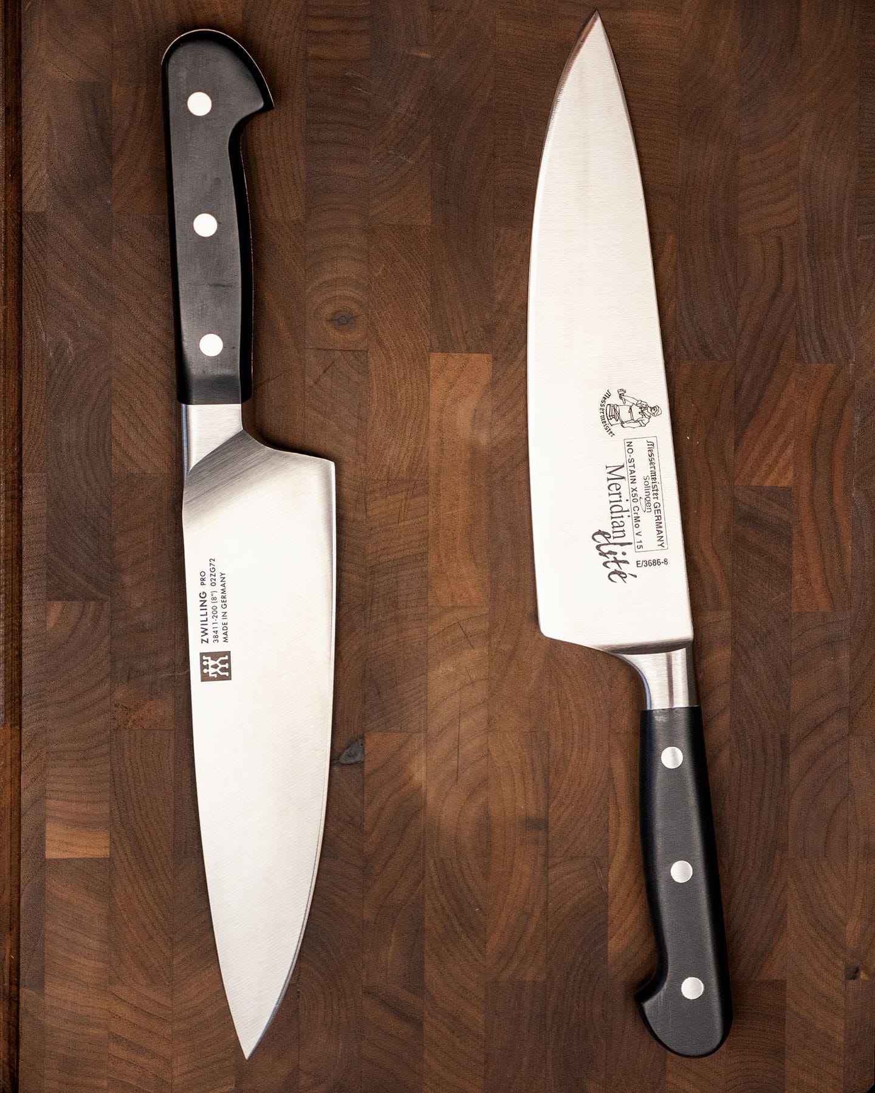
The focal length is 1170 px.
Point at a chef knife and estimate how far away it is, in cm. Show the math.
Pixel: (620, 510)
Edges: (590, 21), (697, 1054)
Size in pixels = √((697 − 590)² + (1054 − 21)²) = 1039 px
Physical size ≈ 33.8 cm
Depth = focal length × physical size ÷ size in pixels = 1170 × 33.8 ÷ 1039 = 38.1 cm
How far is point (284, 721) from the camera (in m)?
0.380
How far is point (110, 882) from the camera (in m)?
0.392
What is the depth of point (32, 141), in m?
0.384
